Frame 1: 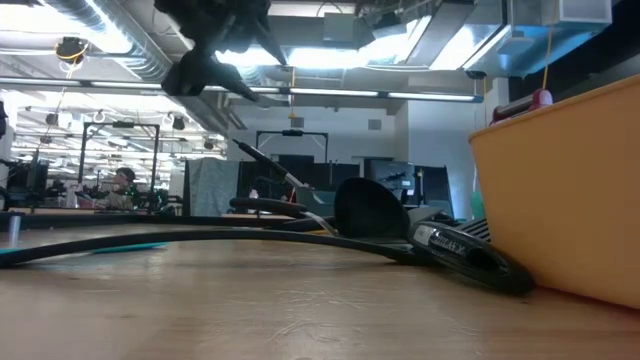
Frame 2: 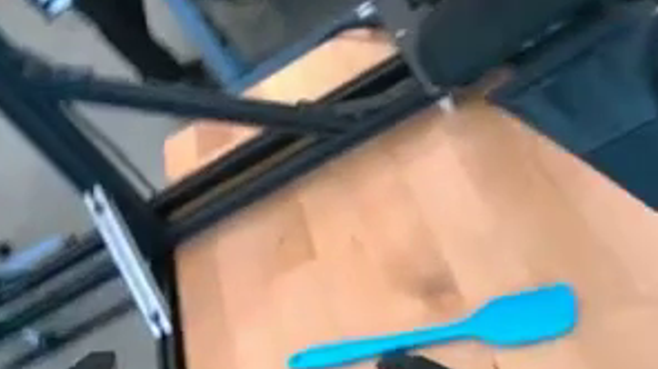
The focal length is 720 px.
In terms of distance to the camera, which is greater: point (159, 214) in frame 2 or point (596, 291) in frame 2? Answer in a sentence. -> Of point (159, 214) in frame 2 and point (596, 291) in frame 2, the more remote from the camera is point (159, 214) in frame 2.
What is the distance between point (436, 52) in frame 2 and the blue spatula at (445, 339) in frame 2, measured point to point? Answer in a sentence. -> The 3D distance between point (436, 52) in frame 2 and the blue spatula at (445, 339) in frame 2 comes to 11.6 in.
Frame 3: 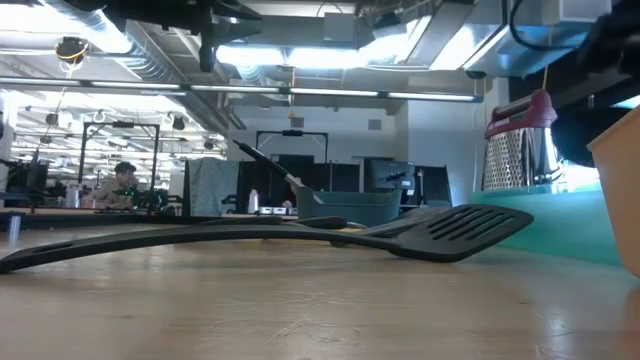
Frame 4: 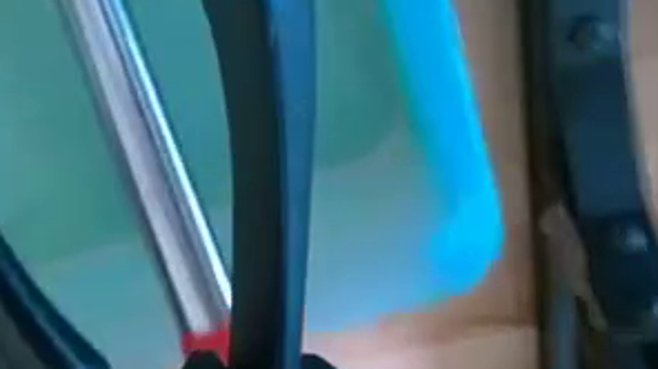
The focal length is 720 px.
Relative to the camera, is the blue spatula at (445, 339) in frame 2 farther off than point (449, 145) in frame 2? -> Nope
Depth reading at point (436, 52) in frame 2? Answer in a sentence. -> Point (436, 52) in frame 2 sits 10.8 in from the camera.
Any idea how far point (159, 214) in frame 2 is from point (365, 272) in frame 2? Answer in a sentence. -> From point (159, 214) in frame 2 to point (365, 272) in frame 2 it is 9.8 in.
